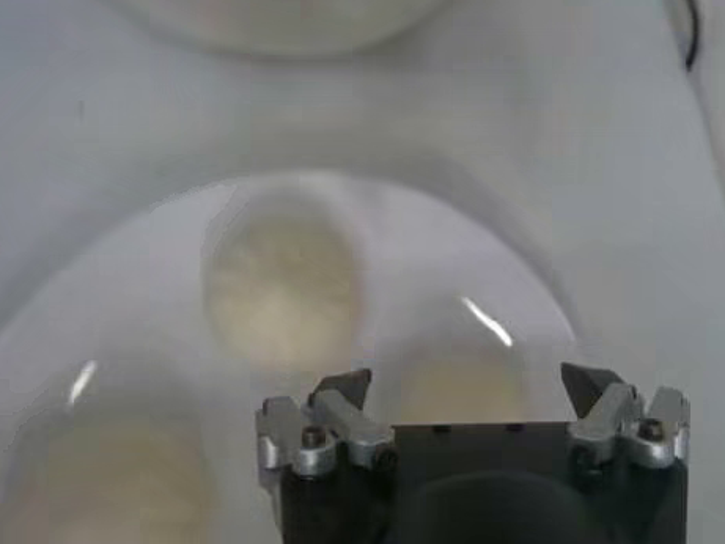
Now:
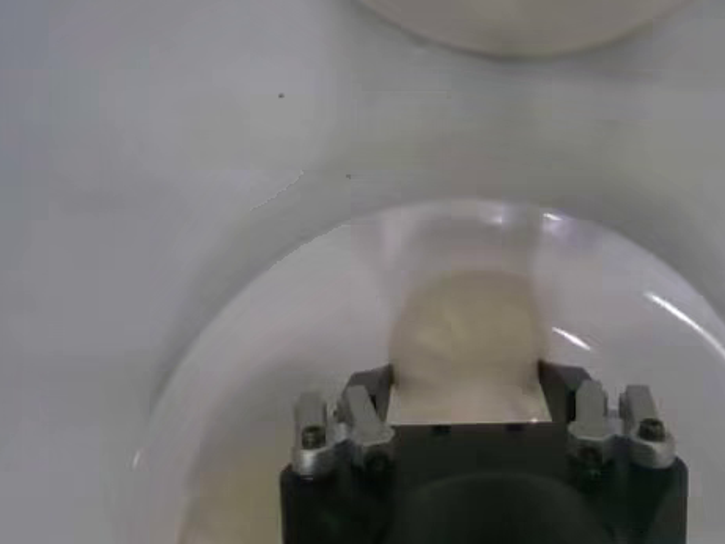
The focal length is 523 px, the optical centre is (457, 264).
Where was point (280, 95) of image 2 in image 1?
[78, 94]
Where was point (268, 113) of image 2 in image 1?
[66, 113]
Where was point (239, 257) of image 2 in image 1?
[48, 251]
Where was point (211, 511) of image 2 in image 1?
[35, 507]
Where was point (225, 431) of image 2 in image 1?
[45, 421]
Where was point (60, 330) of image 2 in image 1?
out of view
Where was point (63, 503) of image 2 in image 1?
out of view
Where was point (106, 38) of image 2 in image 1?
out of view
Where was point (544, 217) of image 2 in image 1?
[351, 172]
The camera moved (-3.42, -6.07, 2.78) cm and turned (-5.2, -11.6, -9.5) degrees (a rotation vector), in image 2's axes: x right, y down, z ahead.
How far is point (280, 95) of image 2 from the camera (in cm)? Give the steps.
In image 1: (78, 94)
Lens distortion: small
Without the rotation = (78, 94) rotated by (5.2, 11.6, 9.5) degrees = (243, 14)
Parallax in y = 14 − 95 = -81 px
Pixels from centre = 14 − 264 = -250 px
Depth = (focal length × move down − pixels from centre × move ahead) / parallax = (523 × (-6.07) − (-250) × 2.78) / (-81) = (-3174.61 − (-695)) / (-81) = -2479.61 / (-81) = 30.6 cm
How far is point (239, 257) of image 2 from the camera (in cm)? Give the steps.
In image 1: (48, 251)
Lens distortion: small
Without the rotation = (48, 251) rotated by (5.2, 11.6, 9.5) degrees = (204, 156)
Parallax in y = 156 − 257 = -101 px
Pixels from centre = 156 − 264 = -108 px
Depth = (focal length × move down − pixels from centre × move ahead) / parallax = (523 × (-6.07) − (-108) × 2.78) / (-101) = (-3174.61 − (-300.24)) / (-101) = -2874.37 / (-101) = 28.5 cm
